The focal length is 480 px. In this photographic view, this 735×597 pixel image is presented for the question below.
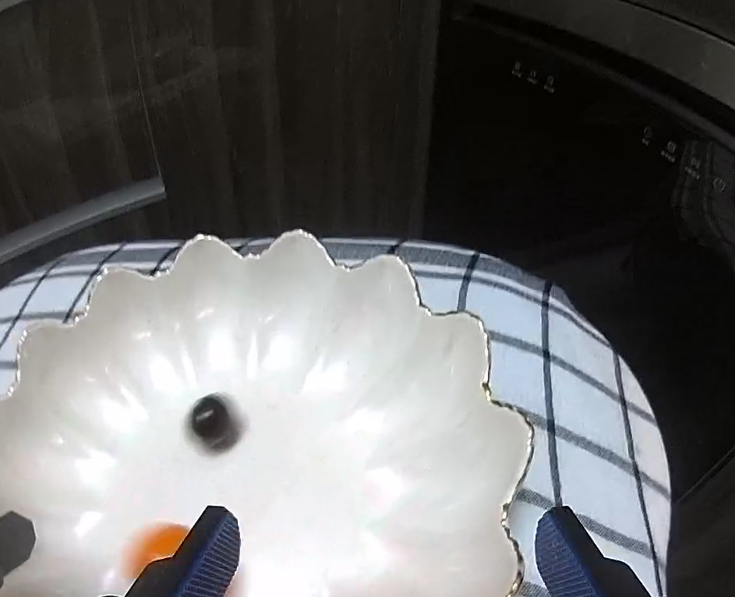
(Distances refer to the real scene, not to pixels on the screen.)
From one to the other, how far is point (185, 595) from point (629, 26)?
0.48 m

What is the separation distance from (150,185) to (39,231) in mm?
179

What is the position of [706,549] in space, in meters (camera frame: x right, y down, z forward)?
(0.372, 0.256, 0.372)

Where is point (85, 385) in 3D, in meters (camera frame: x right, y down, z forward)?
(-0.174, 0.046, 0.256)

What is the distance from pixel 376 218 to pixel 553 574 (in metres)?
0.78

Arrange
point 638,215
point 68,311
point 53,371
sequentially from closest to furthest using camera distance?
point 53,371, point 68,311, point 638,215

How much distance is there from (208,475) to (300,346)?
9.5 cm

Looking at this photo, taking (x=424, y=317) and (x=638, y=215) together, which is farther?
(x=638, y=215)

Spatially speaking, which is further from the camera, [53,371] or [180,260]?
[180,260]

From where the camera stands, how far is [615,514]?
0.22 m

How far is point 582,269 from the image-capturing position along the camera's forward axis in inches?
20.07

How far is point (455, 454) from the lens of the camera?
0.21m

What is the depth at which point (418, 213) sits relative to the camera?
2.754ft

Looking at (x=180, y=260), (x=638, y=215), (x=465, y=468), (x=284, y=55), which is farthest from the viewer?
(x=284, y=55)

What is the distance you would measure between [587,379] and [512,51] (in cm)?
40.3

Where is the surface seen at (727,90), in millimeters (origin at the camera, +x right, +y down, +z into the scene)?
(271, -178, 270)

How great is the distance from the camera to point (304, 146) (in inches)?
27.43

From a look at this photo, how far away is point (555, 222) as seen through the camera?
53.1cm

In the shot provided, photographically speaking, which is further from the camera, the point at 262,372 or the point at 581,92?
the point at 581,92

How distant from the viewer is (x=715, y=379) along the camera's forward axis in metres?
0.36

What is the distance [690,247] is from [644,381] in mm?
168

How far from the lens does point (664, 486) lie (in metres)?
0.23

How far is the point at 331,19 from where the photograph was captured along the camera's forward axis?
581 millimetres
